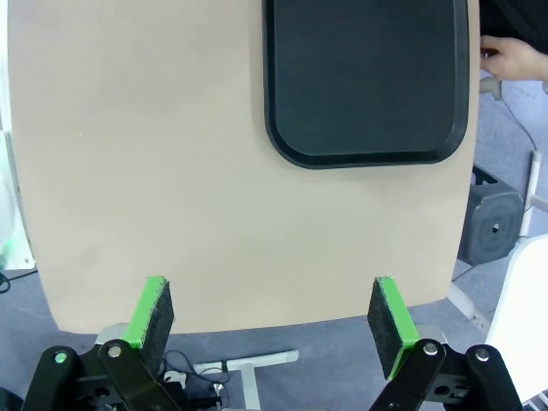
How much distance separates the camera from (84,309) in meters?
0.42

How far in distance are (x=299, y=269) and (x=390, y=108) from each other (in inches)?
9.17

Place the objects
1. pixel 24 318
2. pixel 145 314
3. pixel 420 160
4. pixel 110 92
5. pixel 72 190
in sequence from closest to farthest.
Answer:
1. pixel 145 314
2. pixel 110 92
3. pixel 72 190
4. pixel 420 160
5. pixel 24 318

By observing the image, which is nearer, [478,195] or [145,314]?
[145,314]

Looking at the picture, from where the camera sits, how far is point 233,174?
398 mm

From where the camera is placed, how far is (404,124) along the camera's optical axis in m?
0.41

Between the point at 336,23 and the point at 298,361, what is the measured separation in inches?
64.91

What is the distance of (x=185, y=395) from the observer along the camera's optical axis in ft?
5.12

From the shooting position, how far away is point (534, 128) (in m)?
1.48

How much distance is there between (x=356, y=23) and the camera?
35.9 cm

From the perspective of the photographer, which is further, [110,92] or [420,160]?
[420,160]

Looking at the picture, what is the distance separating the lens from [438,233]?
474 millimetres

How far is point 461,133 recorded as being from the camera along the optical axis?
415mm

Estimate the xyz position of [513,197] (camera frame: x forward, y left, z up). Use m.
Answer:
(1.055, -0.850, 0.029)

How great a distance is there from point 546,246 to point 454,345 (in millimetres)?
1580

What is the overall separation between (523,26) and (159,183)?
1.882ft

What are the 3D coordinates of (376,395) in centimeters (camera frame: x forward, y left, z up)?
(186.3, -61.9, -115.1)

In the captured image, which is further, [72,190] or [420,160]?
[420,160]

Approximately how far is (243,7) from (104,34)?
0.509 feet

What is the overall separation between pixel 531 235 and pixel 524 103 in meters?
0.75

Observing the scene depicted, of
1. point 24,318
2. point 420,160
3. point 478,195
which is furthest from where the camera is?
point 24,318

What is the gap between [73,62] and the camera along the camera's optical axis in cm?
32.5

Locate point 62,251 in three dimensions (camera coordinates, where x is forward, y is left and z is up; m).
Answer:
(0.392, 0.270, -0.059)
